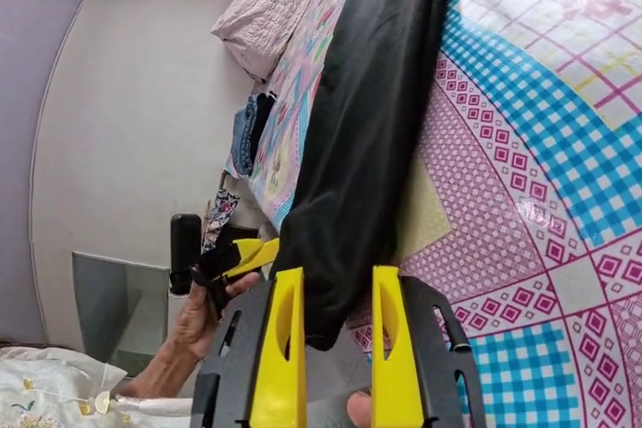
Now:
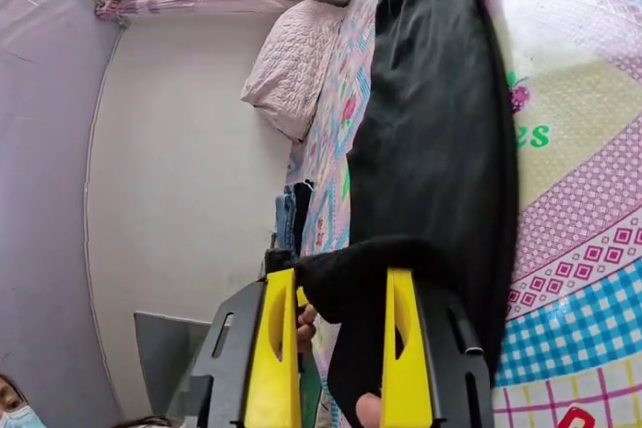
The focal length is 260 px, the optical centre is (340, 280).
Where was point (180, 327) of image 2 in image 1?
[118, 270]
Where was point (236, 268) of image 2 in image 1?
[182, 207]
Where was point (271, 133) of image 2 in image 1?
[235, 70]
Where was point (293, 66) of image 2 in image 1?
[271, 7]
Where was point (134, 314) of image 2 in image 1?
[72, 254]
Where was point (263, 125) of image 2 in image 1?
[228, 62]
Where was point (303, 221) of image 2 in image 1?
[262, 129]
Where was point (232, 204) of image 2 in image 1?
[186, 138]
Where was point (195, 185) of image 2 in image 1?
[150, 116]
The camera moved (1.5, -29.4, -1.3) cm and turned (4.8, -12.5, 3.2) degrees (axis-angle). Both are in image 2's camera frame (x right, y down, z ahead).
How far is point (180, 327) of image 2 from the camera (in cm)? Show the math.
Same point in image 1: (118, 270)
Lens distortion: too large to triangulate
Estimated depth ≈ 241.5 cm
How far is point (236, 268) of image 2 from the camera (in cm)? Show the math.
Same point in image 1: (182, 207)
Lens distortion: too large to triangulate
Estimated depth ≈ 236.0 cm
